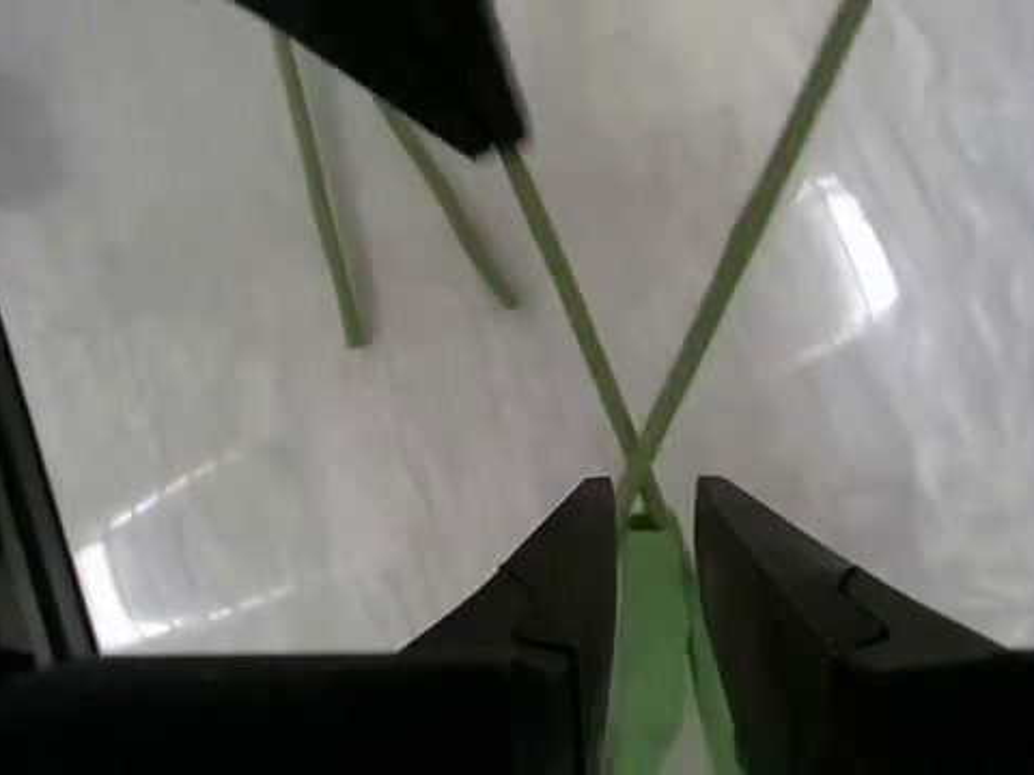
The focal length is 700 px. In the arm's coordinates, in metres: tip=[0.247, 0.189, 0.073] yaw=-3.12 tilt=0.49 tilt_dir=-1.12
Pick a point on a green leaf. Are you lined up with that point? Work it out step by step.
Green leaf: at (643, 625)
Spot straight below the gripper: (692, 486)
Offset right in the picture: about -0.013 m
Offset up in the picture: about -0.036 m
Picture right, in the arm's axes = (cos(yaw), sin(yaw)) = (cos(-3.12), sin(-3.12)) = (-1.000, -0.022)
Picture up, in the arm's axes = (-sin(yaw), cos(yaw)) = (0.022, -1.000)
Move = offset right * picture right + offset up * picture up = -0.013 * (-1.000, -0.022) + (-0.036) * (0.022, -1.000) = (0.012, 0.036) m
Target = tip + move = (0.247, 0.189) + (0.012, 0.036) = (0.259, 0.225) m
Length of the move = sqrt(0.012^2 + 0.036^2) = 0.038 m
Lined up (within 0.02 m)? 0.038 >= 0.02, so no
